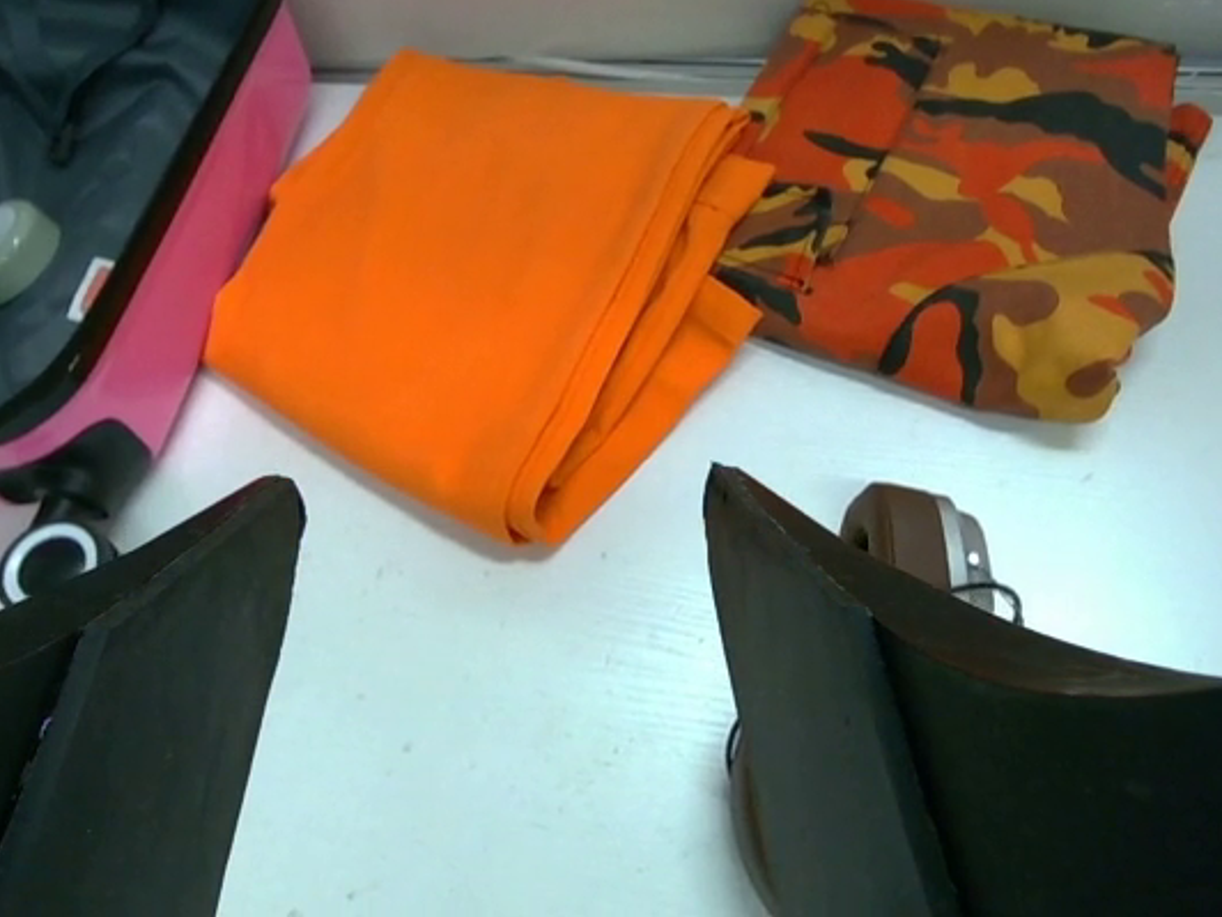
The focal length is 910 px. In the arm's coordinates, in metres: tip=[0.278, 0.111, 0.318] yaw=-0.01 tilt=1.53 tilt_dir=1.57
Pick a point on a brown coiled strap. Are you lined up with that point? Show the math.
Brown coiled strap: pixel (922, 536)
Going straight down, the gripper lands at: (643, 842)
Error right in the image ~ 0.126 m
Error up in the image ~ 0.094 m
Image right, in the arm's axes = (cos(yaw), sin(yaw)) = (cos(-0.01), sin(-0.01)) = (1.000, -0.010)
Image up, in the arm's axes = (-sin(yaw), cos(yaw)) = (0.010, 1.000)
Move = error right * image right + error up * image up = 0.126 * (1.000, -0.010) + 0.094 * (0.010, 1.000) = (0.127, 0.093) m
New position = tip + move = (0.278, 0.111) + (0.127, 0.093) = (0.405, 0.204) m
Distance to move = sqrt(0.127**2 + 0.093**2) = 0.157 m
Lined up (within 0.02 m)? 0.157 >= 0.02, so no
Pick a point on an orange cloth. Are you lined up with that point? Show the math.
Orange cloth: pixel (481, 299)
Going straight down, the gripper lands at: (643, 842)
Error right in the image ~ -0.067 m
Error up in the image ~ 0.276 m
Image right, in the arm's axes = (cos(yaw), sin(yaw)) = (cos(-0.01), sin(-0.01)) = (1.000, -0.010)
Image up, in the arm's axes = (-sin(yaw), cos(yaw)) = (0.010, 1.000)
Move = error right * image right + error up * image up = -0.067 * (1.000, -0.010) + 0.276 * (0.010, 1.000) = (-0.064, 0.277) m
New position = tip + move = (0.278, 0.111) + (-0.064, 0.277) = (0.214, 0.388) m
Distance to move = sqrt((-0.064)**2 + 0.277**2) = 0.284 m
Lined up (within 0.02 m)? 0.284 >= 0.02, so no
